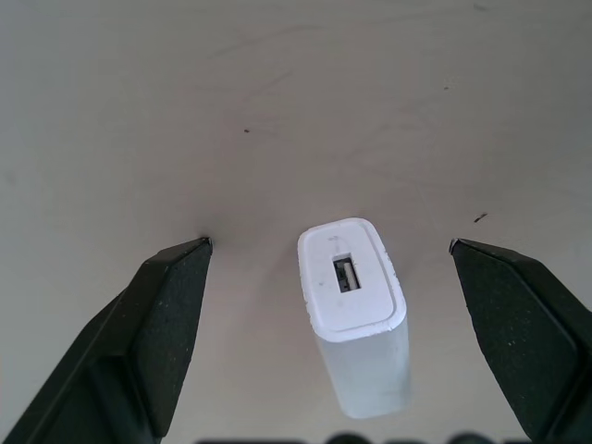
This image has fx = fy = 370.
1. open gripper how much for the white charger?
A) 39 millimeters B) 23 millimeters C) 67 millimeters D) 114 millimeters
B)
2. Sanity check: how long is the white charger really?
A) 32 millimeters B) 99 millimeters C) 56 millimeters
C)
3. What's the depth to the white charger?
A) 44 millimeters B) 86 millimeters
B)
